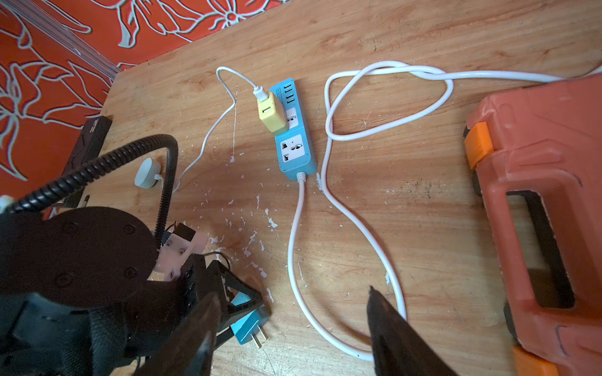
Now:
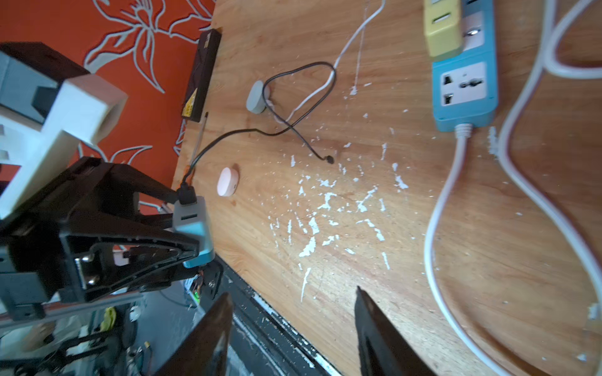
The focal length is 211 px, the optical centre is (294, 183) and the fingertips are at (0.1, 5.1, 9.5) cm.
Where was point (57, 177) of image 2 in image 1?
out of view
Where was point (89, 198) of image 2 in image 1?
out of view
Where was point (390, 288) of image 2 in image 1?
[277, 320]
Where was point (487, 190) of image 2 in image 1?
[323, 214]
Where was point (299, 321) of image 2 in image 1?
out of view
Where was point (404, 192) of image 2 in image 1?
[275, 230]
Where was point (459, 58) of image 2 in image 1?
[288, 132]
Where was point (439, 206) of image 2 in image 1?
[292, 231]
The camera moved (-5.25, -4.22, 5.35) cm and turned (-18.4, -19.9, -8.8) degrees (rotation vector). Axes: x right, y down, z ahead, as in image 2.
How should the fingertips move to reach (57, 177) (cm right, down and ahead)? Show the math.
Same point in image 1: out of view, so can't triangulate
Depth by eye ~ 14.3 cm
Right of the camera = (x - centre x) * depth / focal length = (57 - 294) * 14.3 / 211 = -16.1 cm
Down from the camera = (y - centre y) * depth / focal length = (177 - 183) * 14.3 / 211 = -0.4 cm
From the fingertips = (right, down, depth) - fingertips = (-16.1, -0.4, 14.3) - (0.1, 5.1, 9.5) = (-16.2, -5.5, 4.8) cm
Between the fingers? no
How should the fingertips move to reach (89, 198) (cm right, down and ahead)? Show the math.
Same point in image 1: out of view, so can't triangulate
Depth by eye ~ 14.3 cm
Right of the camera = (x - centre x) * depth / focal length = (89 - 294) * 14.3 / 211 = -13.9 cm
Down from the camera = (y - centre y) * depth / focal length = (198 - 183) * 14.3 / 211 = 1.0 cm
From the fingertips = (right, down, depth) - fingertips = (-13.9, 1.0, 14.3) - (0.1, 5.1, 9.5) = (-14.0, -4.1, 4.8) cm
Between the fingers? no
